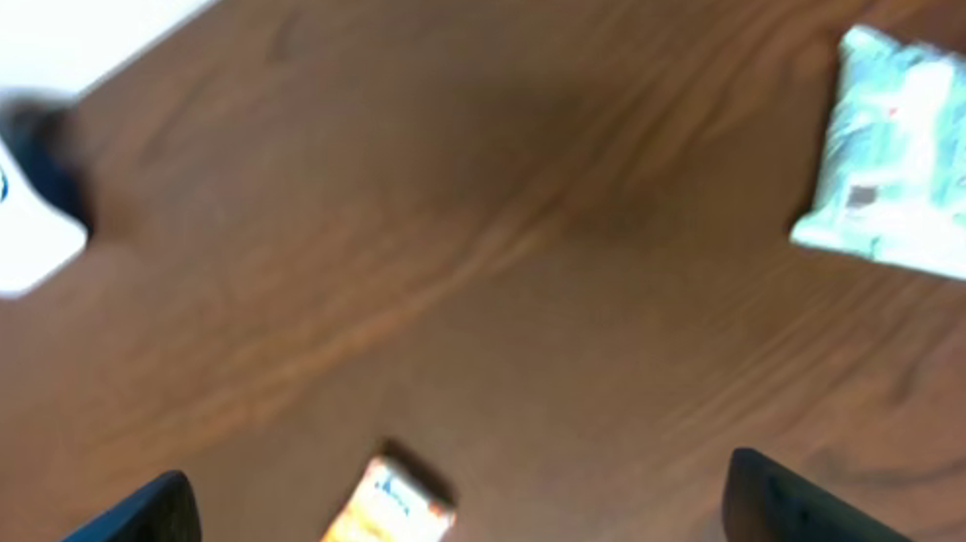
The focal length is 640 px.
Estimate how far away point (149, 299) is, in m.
0.480
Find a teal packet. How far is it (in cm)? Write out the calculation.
Location: (892, 217)
Edges: (884, 262), (928, 46)
Size in the image = √((928 − 884)² + (262 − 46)²) = 220 px
Physical size ≈ 12.2 cm
Depth = focal length × physical size ÷ size in the image = 640 × 12.2 ÷ 220 = 35.5 cm
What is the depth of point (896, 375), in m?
0.328
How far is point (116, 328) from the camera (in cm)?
48.1
